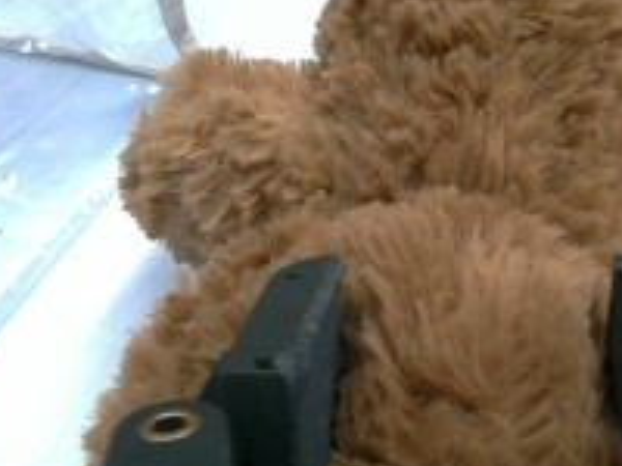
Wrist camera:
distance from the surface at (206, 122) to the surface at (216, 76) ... 1.7 centimetres
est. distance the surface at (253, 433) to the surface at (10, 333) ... 20.7 centimetres
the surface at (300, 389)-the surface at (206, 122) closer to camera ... the surface at (300, 389)
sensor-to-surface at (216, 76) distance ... 17.3 centimetres
